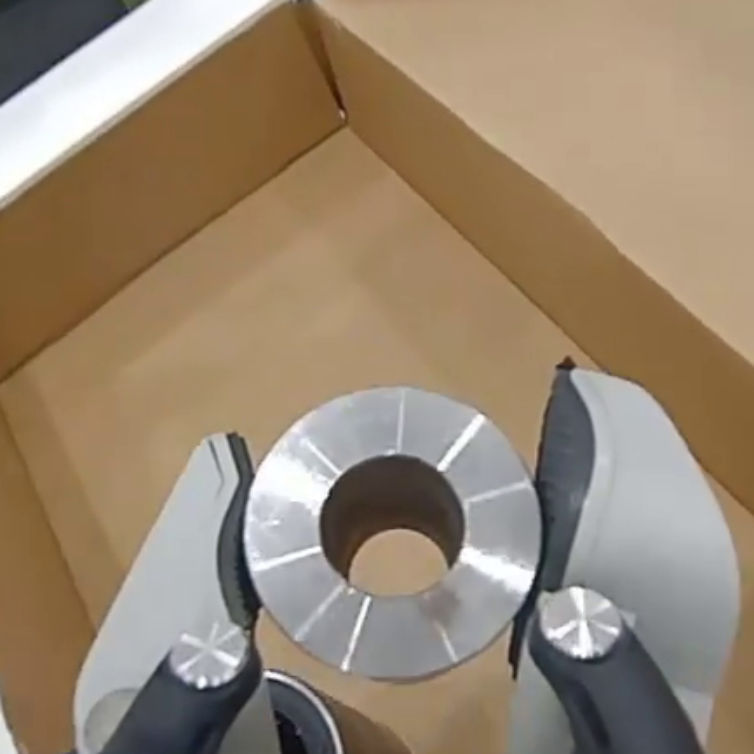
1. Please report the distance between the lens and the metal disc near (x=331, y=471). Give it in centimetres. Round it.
Approx. 11 cm.
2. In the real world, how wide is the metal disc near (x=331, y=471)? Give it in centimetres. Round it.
Approx. 4 cm.
